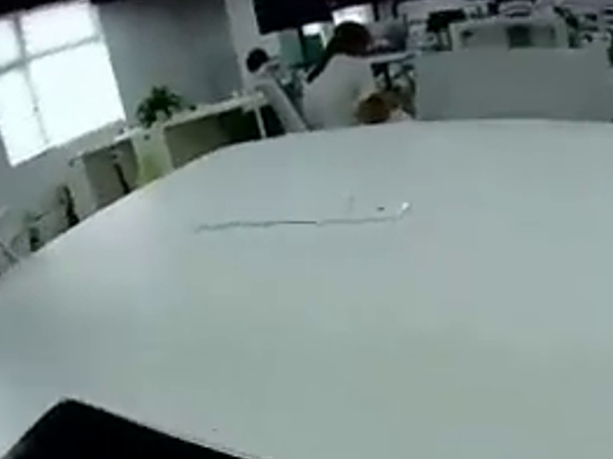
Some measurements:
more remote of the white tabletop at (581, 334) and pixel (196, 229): pixel (196, 229)
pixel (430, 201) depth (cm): 56
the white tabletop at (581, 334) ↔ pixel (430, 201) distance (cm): 31
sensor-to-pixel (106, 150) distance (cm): 460
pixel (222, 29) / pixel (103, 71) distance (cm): 177
